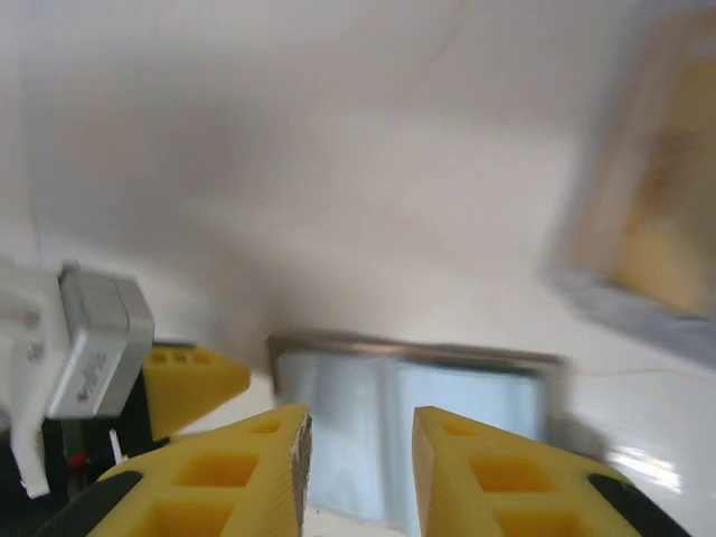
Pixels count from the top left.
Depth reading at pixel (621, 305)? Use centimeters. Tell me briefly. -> Roughly 17.1 cm.
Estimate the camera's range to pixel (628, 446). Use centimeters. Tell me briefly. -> 17.7 cm or so.
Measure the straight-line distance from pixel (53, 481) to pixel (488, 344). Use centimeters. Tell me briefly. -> Estimated: 18.7 cm.
